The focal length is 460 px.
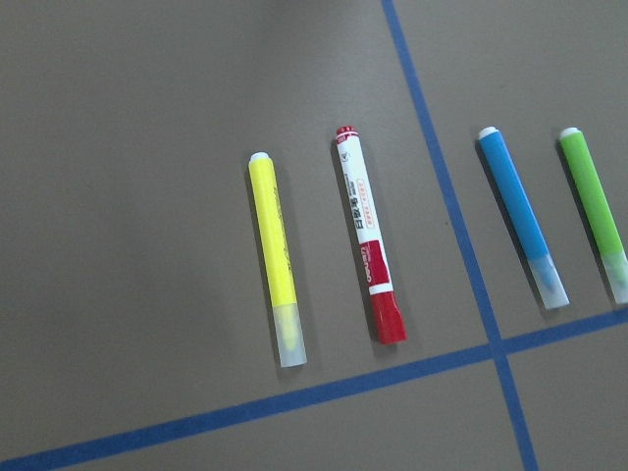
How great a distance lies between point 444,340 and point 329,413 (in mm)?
89

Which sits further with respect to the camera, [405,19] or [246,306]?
[405,19]

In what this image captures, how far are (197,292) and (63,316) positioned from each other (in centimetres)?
7.5

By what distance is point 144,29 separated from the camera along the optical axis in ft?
1.027

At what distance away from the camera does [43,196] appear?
274 millimetres

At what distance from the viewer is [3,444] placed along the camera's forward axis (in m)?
0.239

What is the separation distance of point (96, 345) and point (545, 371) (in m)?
0.286

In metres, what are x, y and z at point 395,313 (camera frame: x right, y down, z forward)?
(0.052, 0.048, 0.288)

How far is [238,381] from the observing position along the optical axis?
269 millimetres

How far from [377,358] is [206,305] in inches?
4.40

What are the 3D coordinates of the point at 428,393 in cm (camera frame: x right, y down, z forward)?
(7.2, 9.9, 28.9)

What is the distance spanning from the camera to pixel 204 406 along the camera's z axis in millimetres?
262

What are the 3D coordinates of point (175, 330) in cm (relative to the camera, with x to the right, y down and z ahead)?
(-8.2, 5.5, 26.9)

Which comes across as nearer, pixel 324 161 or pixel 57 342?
pixel 57 342

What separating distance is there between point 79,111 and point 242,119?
0.338 ft

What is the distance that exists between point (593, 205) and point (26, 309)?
1.249 feet

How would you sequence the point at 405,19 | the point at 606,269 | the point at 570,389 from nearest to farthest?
the point at 570,389
the point at 606,269
the point at 405,19

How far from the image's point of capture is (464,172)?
0.332m

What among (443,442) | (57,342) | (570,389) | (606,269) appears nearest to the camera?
(57,342)

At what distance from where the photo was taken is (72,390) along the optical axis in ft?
0.825

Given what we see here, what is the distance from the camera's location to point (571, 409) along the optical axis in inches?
12.08

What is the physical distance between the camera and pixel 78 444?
246mm

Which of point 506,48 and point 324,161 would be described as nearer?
point 324,161
